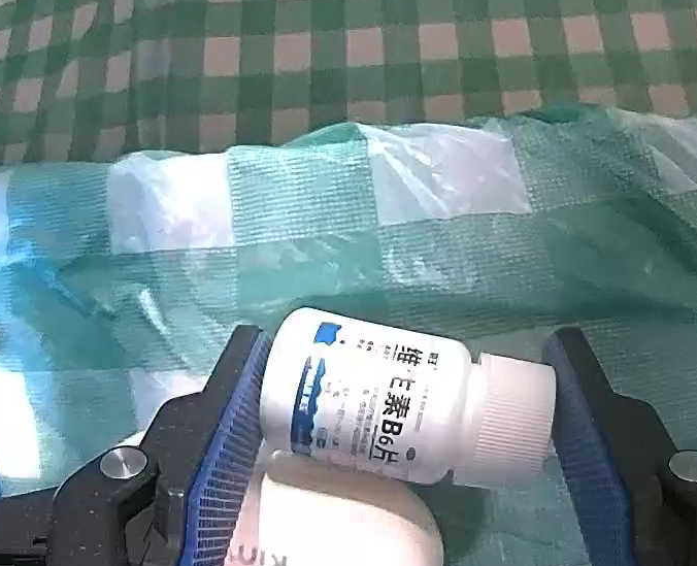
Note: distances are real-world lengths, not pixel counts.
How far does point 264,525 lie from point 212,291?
5.5 centimetres

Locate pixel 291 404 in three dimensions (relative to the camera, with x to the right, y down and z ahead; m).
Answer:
(-0.010, 0.021, 0.109)

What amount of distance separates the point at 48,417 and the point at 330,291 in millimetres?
83

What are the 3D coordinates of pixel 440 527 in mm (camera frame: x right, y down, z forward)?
(19, 55, 134)

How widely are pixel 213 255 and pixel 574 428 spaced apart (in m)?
0.088

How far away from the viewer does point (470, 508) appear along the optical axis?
0.134 meters

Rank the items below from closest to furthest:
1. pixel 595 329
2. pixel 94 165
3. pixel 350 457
pixel 350 457, pixel 595 329, pixel 94 165

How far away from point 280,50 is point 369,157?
398 mm

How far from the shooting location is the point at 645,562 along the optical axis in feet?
0.212

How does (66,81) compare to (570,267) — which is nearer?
(570,267)

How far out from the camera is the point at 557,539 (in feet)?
0.427

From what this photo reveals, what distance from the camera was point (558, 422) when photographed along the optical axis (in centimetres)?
10.6

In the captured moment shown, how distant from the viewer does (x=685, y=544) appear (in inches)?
2.59

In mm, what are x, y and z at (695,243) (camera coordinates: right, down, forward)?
(77, -7, 126)

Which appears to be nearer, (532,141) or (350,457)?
(350,457)

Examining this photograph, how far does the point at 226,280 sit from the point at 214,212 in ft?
0.053

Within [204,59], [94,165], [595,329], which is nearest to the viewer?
[595,329]

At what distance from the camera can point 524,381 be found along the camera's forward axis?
0.348ft

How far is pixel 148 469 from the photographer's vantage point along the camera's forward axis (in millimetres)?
80

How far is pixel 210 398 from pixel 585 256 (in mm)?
83

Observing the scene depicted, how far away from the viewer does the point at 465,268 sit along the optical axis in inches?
5.31

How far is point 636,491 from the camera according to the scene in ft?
0.239
